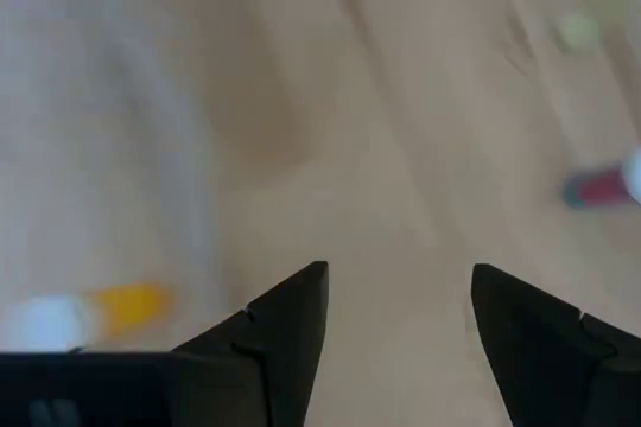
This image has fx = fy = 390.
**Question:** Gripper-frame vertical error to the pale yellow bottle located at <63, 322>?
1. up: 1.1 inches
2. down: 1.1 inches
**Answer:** 2

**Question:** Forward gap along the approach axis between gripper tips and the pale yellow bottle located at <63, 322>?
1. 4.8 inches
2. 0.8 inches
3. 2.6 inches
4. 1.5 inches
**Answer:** 2

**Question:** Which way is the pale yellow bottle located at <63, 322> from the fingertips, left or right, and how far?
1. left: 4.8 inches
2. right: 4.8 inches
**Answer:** 1

